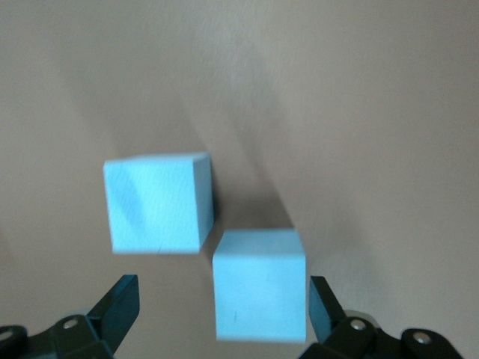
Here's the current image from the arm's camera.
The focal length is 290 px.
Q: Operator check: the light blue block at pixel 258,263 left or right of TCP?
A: The light blue block at pixel 258,263 lies to the gripper's right.
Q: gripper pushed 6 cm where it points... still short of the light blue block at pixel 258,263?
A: Nope.
